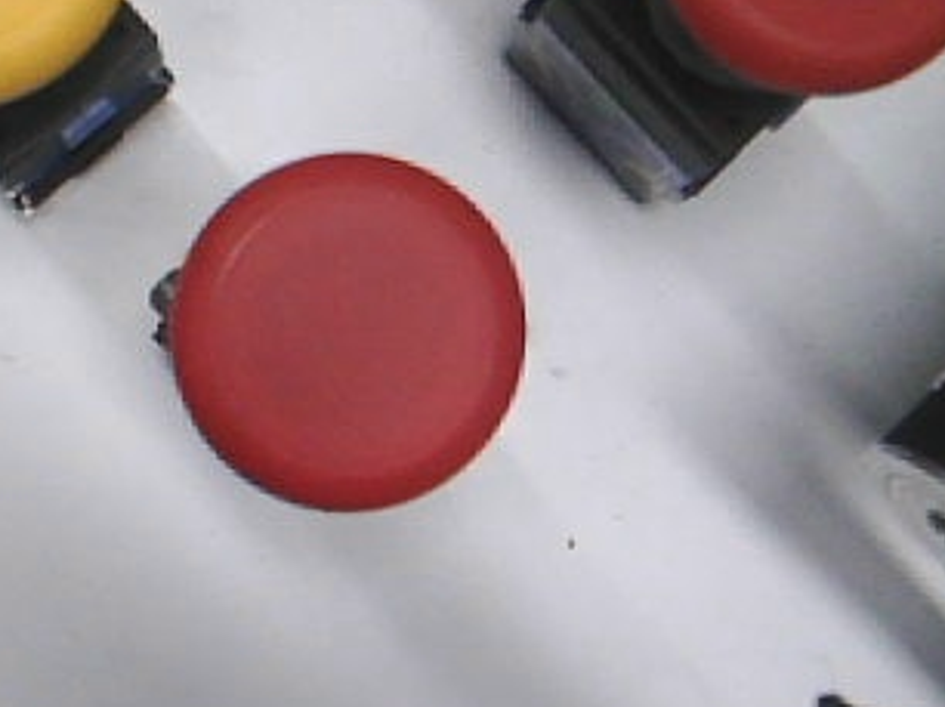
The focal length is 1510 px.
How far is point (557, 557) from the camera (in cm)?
23.7
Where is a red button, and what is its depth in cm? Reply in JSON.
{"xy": [350, 304], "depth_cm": 16.1}
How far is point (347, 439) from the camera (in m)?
0.161
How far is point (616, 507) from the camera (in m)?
0.238
